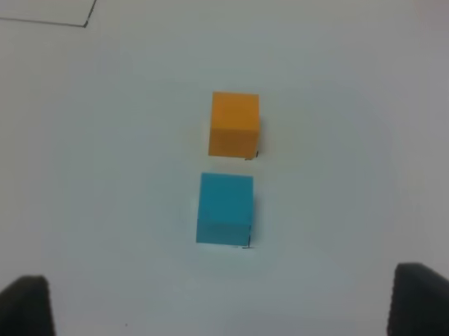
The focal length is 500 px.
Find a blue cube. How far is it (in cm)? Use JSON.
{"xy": [226, 209], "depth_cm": 36.6}
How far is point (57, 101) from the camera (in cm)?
47.1
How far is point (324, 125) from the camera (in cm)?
46.6
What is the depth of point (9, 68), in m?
0.492
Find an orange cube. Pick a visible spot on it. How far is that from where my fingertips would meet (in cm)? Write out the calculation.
Where the fingertips would meet: pixel (210, 291), depth ≈ 12.0 cm
Orange cube: pixel (233, 123), depth ≈ 41.1 cm
Forward = object depth - fingertip depth = 41.1 - 12.0 = 29.1 cm
Right of the fingertips ≈ 2.5 cm
Down from the fingertips ≈ -6.6 cm
Distance = √(forward² + right² + down²) = √(29.1² + 2.5² + (-6.6)²) = 29.9 cm
